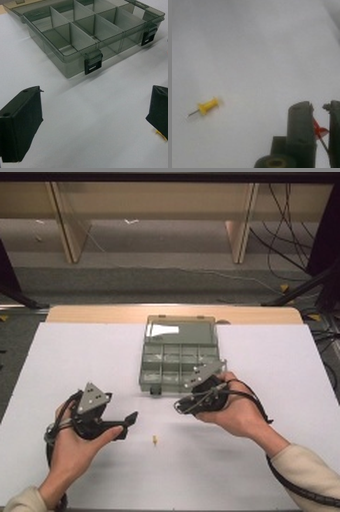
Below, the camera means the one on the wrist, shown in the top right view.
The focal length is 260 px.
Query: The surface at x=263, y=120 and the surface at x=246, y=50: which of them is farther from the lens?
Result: The surface at x=246, y=50.
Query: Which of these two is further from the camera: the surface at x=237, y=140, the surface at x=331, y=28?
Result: The surface at x=331, y=28.
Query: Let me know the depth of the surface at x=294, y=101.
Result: About 17.2 cm.
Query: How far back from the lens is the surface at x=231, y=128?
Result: About 17.1 cm.
